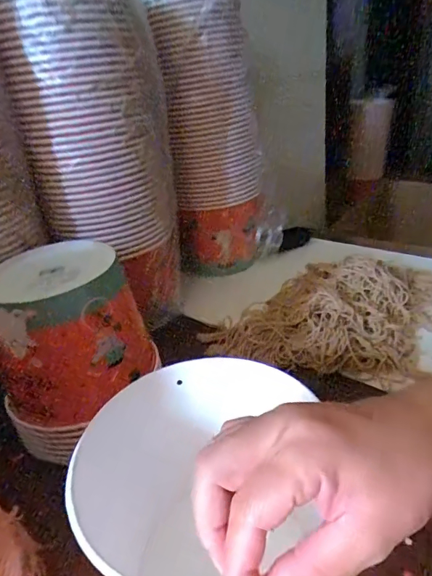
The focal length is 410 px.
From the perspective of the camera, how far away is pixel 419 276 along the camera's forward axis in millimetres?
639

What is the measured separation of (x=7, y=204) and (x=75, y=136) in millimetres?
106

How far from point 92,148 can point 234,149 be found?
249 mm

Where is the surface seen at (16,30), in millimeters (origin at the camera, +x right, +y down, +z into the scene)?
(-194, -251, 394)

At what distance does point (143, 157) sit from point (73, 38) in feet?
0.469

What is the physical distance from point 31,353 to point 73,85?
276 millimetres

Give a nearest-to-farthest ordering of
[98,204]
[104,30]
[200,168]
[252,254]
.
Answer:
[104,30], [98,204], [200,168], [252,254]

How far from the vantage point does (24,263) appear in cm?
43.8

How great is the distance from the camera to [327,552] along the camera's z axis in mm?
173

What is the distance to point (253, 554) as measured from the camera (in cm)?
17.2

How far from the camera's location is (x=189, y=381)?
0.332 meters

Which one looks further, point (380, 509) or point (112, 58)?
point (112, 58)

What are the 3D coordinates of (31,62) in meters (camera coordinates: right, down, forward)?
(-0.184, -0.226, 0.405)

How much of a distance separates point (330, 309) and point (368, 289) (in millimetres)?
90

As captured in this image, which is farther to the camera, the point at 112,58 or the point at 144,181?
the point at 144,181

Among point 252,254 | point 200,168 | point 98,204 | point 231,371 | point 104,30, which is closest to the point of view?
point 231,371

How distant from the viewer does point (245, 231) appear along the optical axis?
71.3cm

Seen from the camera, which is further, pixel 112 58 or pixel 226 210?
pixel 226 210

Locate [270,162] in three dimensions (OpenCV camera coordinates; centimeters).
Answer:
(8.9, -20.4, 66.1)

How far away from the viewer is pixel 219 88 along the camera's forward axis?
607 mm

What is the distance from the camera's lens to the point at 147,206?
52.2cm

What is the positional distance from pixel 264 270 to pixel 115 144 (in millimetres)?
374

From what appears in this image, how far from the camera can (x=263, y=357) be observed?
1.736 feet
